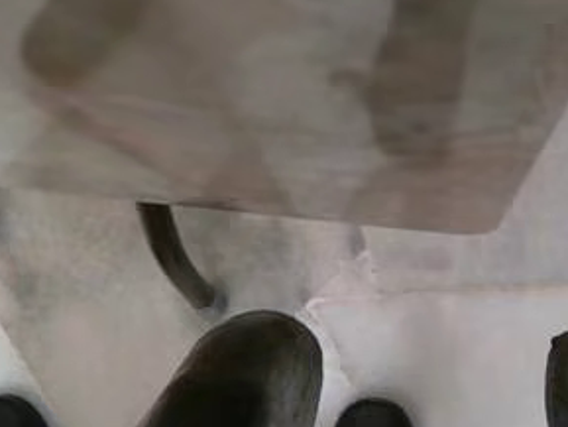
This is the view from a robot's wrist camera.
Compared with point 378,353, is point 466,93 farther from the camera?
a) Yes
b) No

b)

point 435,38 further from lens than point 510,319
a) No
b) Yes

a)

I need to know which is nearer the camera, point 107,107 or point 179,386.
a) point 107,107
b) point 179,386

b)

the camera and point 396,105 less than 20 in apart?
a) No
b) Yes

b)

Report the point-to-point distance between point 396,105 and point 510,319.
a) 9.1 in
b) 34.4 in
c) 17.6 in

c)

